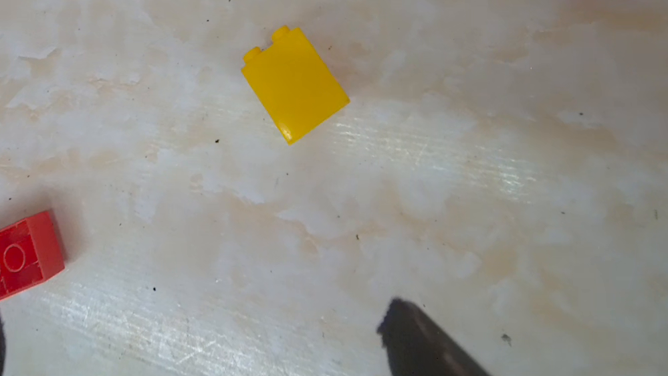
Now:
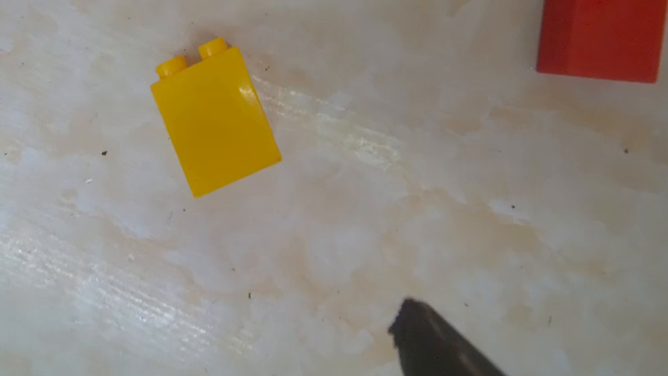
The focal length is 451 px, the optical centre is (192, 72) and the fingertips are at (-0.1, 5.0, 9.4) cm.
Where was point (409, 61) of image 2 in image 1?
[447, 13]
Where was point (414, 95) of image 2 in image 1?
[459, 39]
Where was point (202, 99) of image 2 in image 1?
[278, 69]
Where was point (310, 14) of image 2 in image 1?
out of view
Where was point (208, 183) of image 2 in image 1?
[297, 131]
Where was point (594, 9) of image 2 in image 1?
out of view
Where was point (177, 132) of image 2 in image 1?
[265, 96]
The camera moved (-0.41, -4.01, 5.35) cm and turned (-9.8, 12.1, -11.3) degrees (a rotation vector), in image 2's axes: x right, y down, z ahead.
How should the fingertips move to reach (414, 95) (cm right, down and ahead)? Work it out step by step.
Match in image 1: (459, 39)
Lens distortion: small
Without the rotation = (459, 39) rotated by (9.8, -12.1, 11.3) degrees = (355, 8)
Shift in y = 8 − 95 = -87 px
Pixels from centre = 8 − 72 = -64 px
Depth = (focal length × move down − pixels from centre × move ahead) ÷ shift = (451 × (-4.01) − (-64) × 5.35) ÷ (-87) = (-1808.51 − (-342.4)) ÷ (-87) = -1466.11 ÷ (-87) = 16.9 cm
Right of the camera = (x − centre x) × depth ÷ focal length = (414 − 192) × 16.9 ÷ 451 = 8.3 cm
Down from the camera = (y − centre y) × depth ÷ focal length = (95 − 72) × 16.9 ÷ 451 = 0.9 cm
From the fingertips = (right, down, depth) − fingertips = (8.3, 0.9, 16.9) − (-0.1, 5.0, 9.4) = (8.4, -4.1, 7.5) cm
Between the fingers? no
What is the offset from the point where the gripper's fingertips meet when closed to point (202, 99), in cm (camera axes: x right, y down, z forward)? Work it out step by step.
Match in image 1: (278, 69)
Lens distortion: small
Without the rotation = (278, 69) rotated by (9.8, -12.1, 11.3) degrees = (189, 0)
Shift in y = 0 − 99 = -99 px
Pixels from centre = 0 − 72 = -72 px
Depth = (focal length × move down − pixels from centre × move ahead) ÷ shift = (451 × (-4.01) − (-72) × 5.35) ÷ (-99) = (-1808.51 − (-385.2)) ÷ (-99) = -1423.31 ÷ (-99) = 14.4 cm
Right of the camera = (x − centre x) × depth ÷ focal length = (202 − 192) × 14.4 ÷ 451 = 0.3 cm
Down from the camera = (y − centre y) × depth ÷ focal length = (99 − 72) × 14.4 ÷ 451 = 0.9 cm
From the fingertips = (right, down, depth) − fingertips = (0.3, 0.9, 14.4) − (-0.1, 5.0, 9.4) = (0.4, -4.1, 5.0) cm
Between the fingers? no
